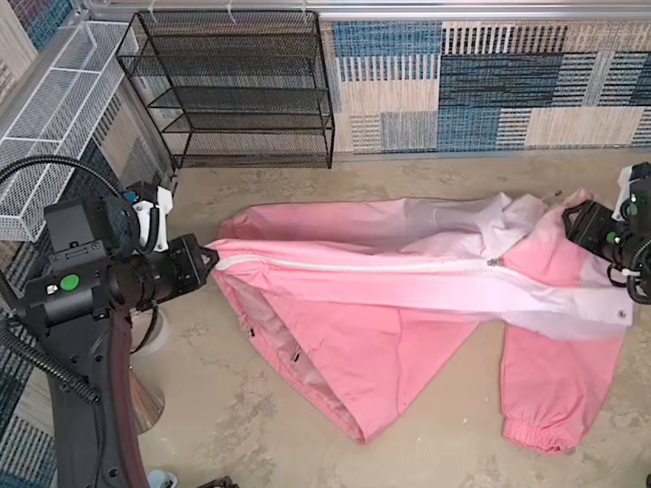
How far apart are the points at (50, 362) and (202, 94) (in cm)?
78.5
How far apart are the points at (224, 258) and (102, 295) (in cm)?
27.6
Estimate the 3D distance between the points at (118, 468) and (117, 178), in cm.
79.1
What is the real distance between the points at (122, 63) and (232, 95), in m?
0.27
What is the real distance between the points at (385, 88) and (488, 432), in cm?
70.0
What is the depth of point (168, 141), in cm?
121.4
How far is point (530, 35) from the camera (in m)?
1.03
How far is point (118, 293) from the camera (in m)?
0.49
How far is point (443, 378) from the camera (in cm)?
89.6
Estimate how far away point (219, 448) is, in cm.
83.4
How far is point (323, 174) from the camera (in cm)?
120.1
